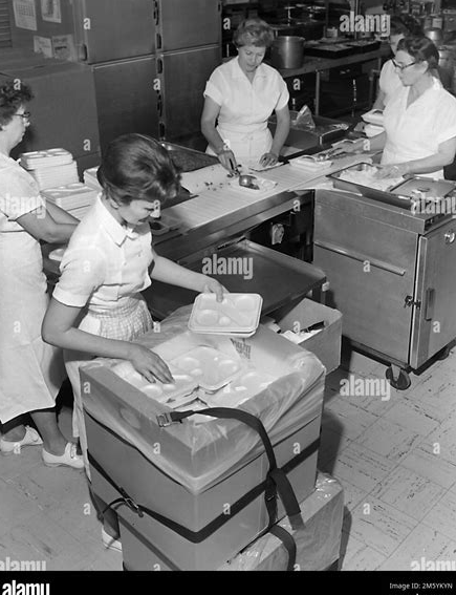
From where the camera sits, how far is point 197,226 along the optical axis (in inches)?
124

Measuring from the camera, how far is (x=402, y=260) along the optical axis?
3384 millimetres

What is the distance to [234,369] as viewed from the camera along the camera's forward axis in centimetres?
218

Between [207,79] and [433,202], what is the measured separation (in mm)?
2859

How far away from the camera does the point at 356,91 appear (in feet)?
22.8

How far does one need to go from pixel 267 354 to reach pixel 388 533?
0.98 metres

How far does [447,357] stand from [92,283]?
233 centimetres

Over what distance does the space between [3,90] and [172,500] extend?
1.60 metres

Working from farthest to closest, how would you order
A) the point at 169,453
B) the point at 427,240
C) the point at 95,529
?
the point at 427,240 → the point at 95,529 → the point at 169,453

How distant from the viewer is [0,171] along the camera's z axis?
8.38 ft

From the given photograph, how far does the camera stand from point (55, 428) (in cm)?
301

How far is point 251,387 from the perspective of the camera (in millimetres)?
2121

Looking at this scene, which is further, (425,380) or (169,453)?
(425,380)

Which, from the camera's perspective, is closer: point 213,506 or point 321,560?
point 213,506

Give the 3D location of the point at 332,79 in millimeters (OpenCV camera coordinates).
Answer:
(950, -1977, 6582)

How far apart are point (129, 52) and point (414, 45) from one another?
2333 mm

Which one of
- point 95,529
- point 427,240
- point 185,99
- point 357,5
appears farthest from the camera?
point 357,5

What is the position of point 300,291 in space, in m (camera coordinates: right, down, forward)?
(0.29, -0.03, 2.90)

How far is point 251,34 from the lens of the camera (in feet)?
12.4

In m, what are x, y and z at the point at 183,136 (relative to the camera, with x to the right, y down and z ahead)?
(-0.34, -1.24, 5.63)

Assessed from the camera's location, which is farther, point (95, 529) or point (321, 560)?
point (95, 529)

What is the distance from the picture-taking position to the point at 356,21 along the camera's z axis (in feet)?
23.1

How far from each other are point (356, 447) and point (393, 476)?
22 cm
